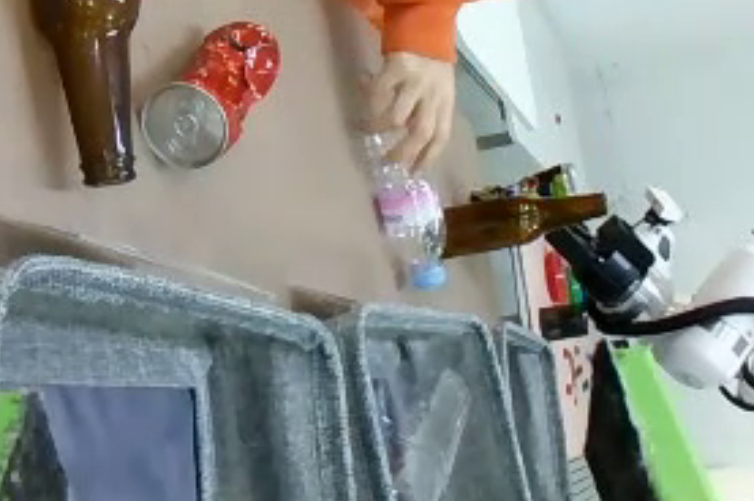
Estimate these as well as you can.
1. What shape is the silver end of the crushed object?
The silver end is round.
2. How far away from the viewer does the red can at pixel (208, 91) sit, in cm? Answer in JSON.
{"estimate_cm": 53.5}
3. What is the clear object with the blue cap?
A plastic bottle
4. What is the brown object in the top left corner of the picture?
A glass bottle
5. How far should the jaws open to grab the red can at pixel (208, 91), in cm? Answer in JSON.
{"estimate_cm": 4.8}
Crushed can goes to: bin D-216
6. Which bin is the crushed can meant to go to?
Bin D-216
